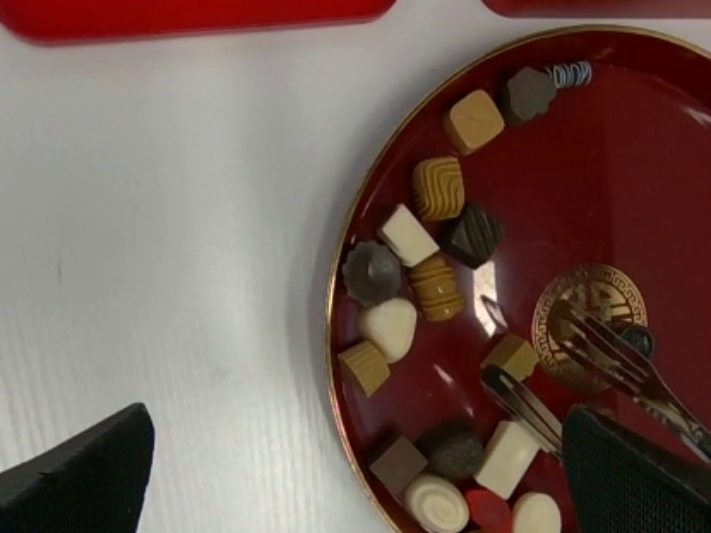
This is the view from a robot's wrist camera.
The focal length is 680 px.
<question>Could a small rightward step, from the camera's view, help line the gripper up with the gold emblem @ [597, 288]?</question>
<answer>yes</answer>
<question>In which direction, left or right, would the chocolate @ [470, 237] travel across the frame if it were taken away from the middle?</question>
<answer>right</answer>
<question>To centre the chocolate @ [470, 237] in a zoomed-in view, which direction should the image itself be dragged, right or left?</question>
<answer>left</answer>
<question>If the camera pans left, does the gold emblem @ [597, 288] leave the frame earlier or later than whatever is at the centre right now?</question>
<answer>earlier</answer>
